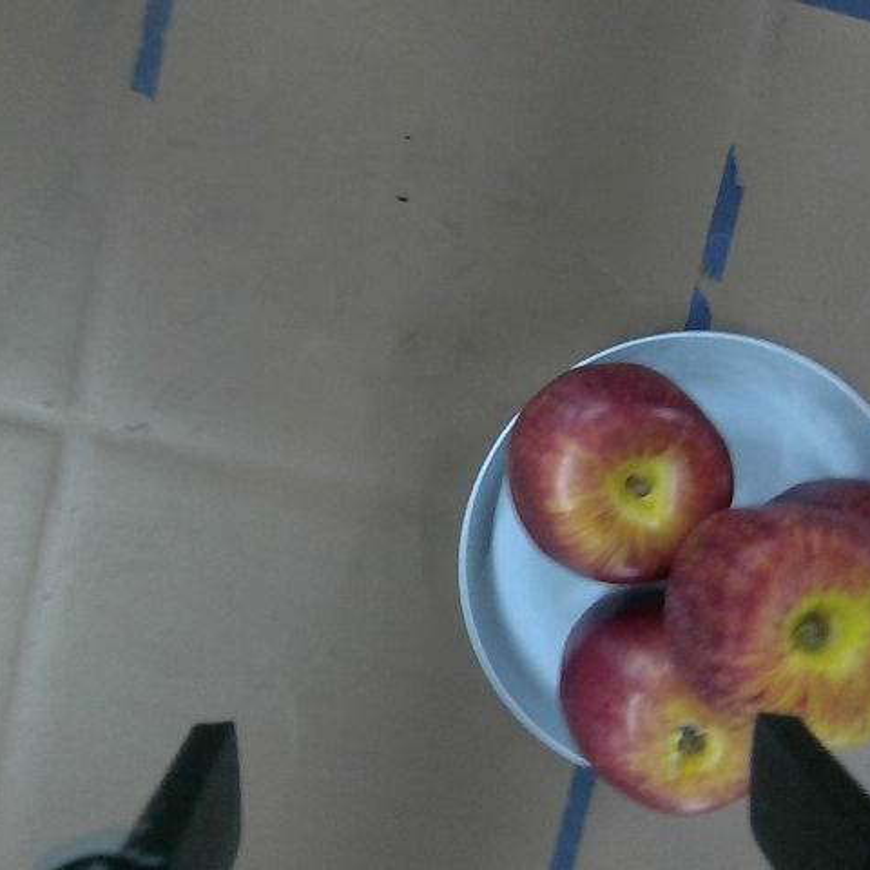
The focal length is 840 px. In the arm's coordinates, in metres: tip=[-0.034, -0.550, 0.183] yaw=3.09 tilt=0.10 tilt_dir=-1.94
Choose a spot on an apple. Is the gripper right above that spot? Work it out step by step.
Apple: pixel (618, 463)
Spot straight below the gripper: (448, 572)
Offset right in the image ≈ 0.053 m
Offset up in the image ≈ 0.047 m
Image right, in the arm's axes = (cos(yaw), sin(yaw)) = (cos(3.09), sin(3.09)) = (-0.999, 0.052)
Image up, in the arm's axes = (-sin(yaw), cos(yaw)) = (-0.052, -0.999)
Move = offset right * image right + offset up * image up = 0.053 * (-0.999, 0.052) + 0.047 * (-0.052, -0.999) = (-0.055, -0.044) m
Goal = tip + move = (-0.034, -0.550) + (-0.055, -0.044) = (-0.089, -0.594) m
Length of the move = sqrt((-0.055)^2 + (-0.044)^2) = 0.070 m
Lined up (within 0.02 m)? 0.070 >= 0.02, so no
